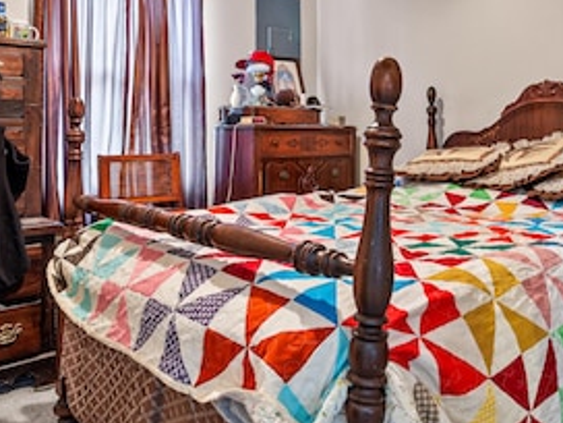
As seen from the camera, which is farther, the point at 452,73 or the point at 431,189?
the point at 452,73

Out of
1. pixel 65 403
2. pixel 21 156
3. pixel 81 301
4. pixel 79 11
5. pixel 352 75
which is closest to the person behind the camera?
pixel 81 301

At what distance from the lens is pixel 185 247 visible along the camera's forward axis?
174 centimetres

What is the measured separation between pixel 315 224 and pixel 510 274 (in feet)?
2.94

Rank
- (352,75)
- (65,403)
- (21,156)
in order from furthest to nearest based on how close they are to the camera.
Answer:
1. (352,75)
2. (21,156)
3. (65,403)

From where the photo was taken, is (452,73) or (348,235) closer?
(348,235)

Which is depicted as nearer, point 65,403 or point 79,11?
point 65,403

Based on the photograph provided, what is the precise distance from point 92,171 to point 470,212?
2245 mm

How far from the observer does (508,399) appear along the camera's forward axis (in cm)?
132

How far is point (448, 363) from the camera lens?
1.24 m

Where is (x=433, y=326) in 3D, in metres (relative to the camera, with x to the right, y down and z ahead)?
(0.32, 0.23, 1.26)

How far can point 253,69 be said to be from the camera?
396cm

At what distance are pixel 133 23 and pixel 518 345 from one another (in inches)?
119

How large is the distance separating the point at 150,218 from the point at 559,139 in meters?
2.09

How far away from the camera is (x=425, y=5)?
3717 mm

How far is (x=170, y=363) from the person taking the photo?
1.46 meters

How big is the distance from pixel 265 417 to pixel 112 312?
76cm

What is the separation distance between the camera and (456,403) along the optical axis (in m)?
1.23

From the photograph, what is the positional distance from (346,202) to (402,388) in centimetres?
169

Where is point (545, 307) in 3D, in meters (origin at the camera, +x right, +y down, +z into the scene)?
(0.65, 0.23, 1.46)

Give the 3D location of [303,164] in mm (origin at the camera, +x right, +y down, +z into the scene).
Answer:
(149, -310, 3775)

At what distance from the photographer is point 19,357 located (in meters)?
2.90

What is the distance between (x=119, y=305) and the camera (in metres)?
1.74
